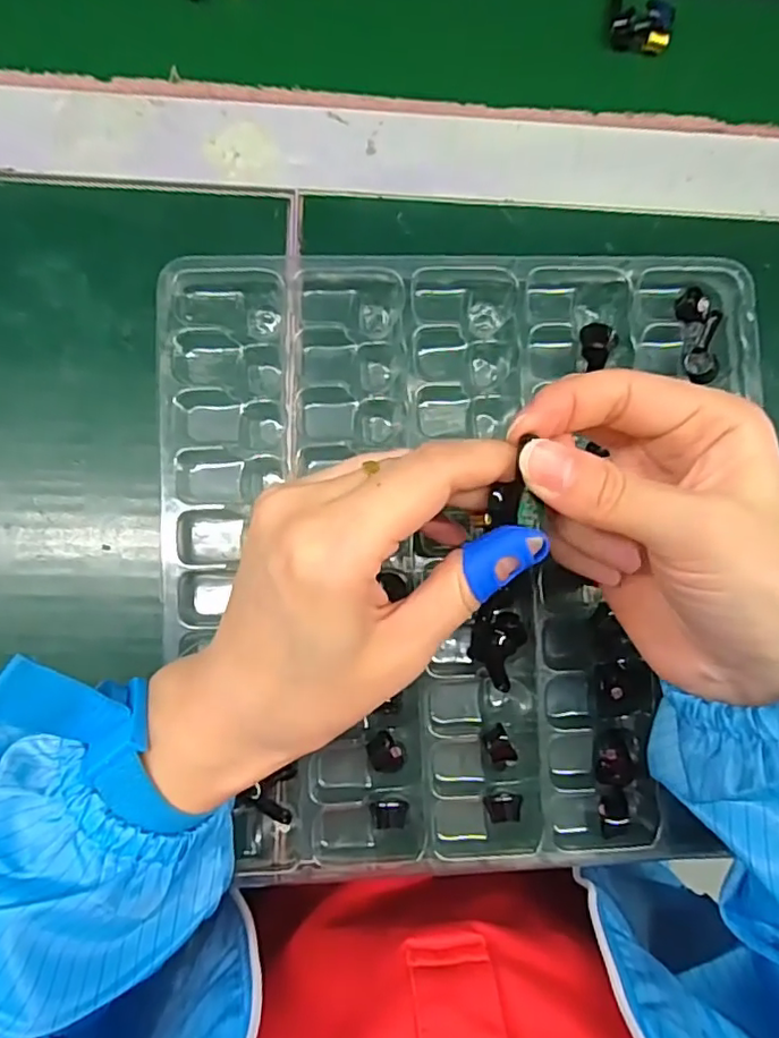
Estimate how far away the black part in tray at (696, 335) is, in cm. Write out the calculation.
Endpoints: (695, 285), (708, 384)
True span ≈ 4.4 cm
Span in pixels = √((708 - 695)² + (384 - 285)²) = 100 px
Focal length ≈ 640 px
Depth = focal length × true span / span in pixels = 640 × 4.4 / 100 = 28.2 cm
